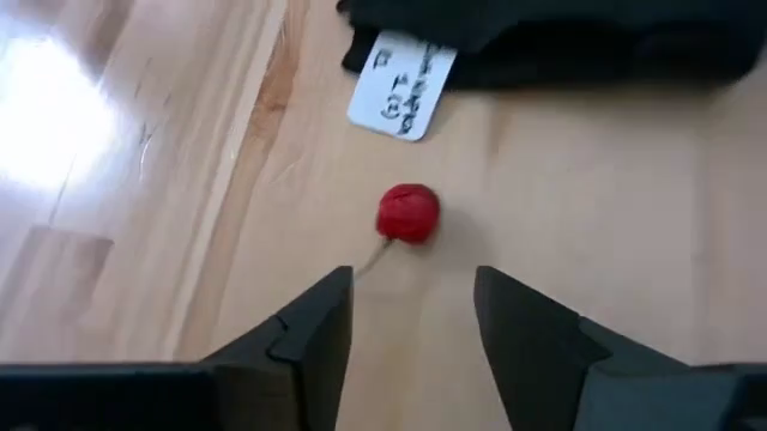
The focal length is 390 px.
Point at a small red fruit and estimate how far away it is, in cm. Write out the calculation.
Pixel: (408, 214)
Endpoints: (375, 224), (428, 240)
Span in the image = sqrt((428 - 375)**2 + (240 - 224)**2) = 55 px
Actual span ~ 1.9 cm
Distance = focal length * actual span / span in the image = 390 * 1.9 / 55 = 13.5 cm
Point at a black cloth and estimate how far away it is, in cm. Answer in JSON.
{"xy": [563, 43], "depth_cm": 14.6}
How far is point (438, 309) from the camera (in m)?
0.140
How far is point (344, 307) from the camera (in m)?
0.087
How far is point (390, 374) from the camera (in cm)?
13.6
